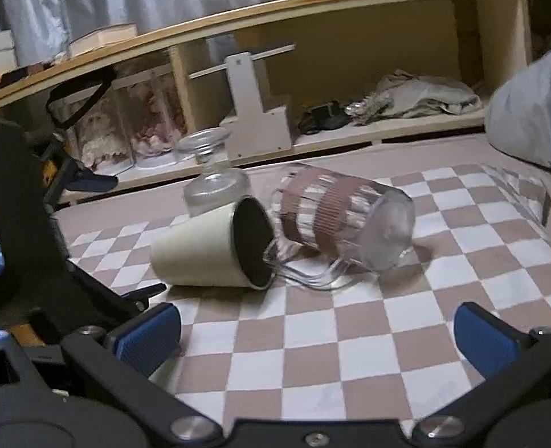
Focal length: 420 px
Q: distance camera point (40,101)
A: Approximately 1.076 m.
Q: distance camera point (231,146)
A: Approximately 0.822 m.
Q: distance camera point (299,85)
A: Approximately 0.989 m.
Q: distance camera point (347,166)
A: Approximately 0.688 m.
